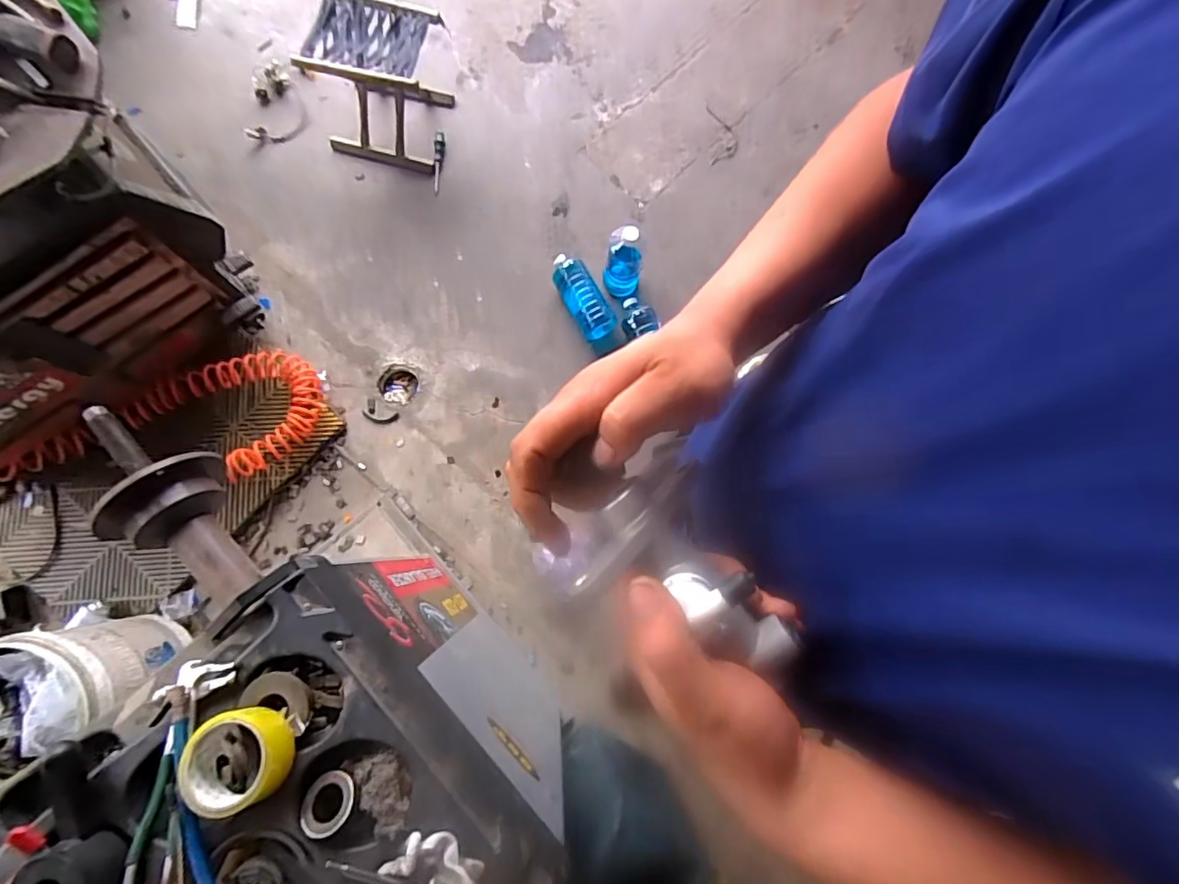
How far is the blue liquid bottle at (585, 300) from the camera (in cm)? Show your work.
Edges: (563, 254), (614, 341)
Actual size ≈ 26.3 cm
Size in pixels = √((614 - 563)² + (341 - 254)²) = 101 px
Focal length ≈ 570 px
Depth = focal length × actual size / size in pixels = 570 × 26.3 / 101 = 148.4 cm
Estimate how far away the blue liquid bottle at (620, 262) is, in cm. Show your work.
Edges: (631, 224), (619, 301)
Actual size ≈ 19.2 cm
Size in pixels = √((631 - 619)² + (301 - 224)²) = 78 px
Depth = focal length × actual size / size in pixels = 570 × 19.2 / 78 = 140.3 cm
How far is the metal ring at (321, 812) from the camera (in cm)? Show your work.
Edges: (344, 771), (310, 839)
Actual size ≈ 8.0 cm
Size in pixels = √((344 - 310)² + (839 - 771)²) = 76 px
Depth = focal length × actual size / size in pixels = 570 × 8.0 / 76 = 60.0 cm
